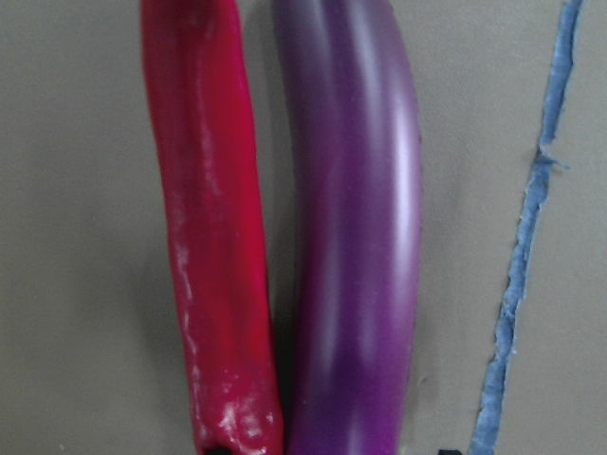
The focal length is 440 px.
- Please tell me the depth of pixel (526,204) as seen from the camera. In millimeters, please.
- Roughly 174 millimeters.
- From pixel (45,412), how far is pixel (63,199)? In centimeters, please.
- Close to 8.2 centimeters.
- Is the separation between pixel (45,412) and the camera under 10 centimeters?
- no
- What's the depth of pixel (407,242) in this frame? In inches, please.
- It's roughly 5.4 inches from the lens.
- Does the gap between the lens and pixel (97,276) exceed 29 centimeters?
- no
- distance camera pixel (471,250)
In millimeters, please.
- Roughly 173 millimeters.
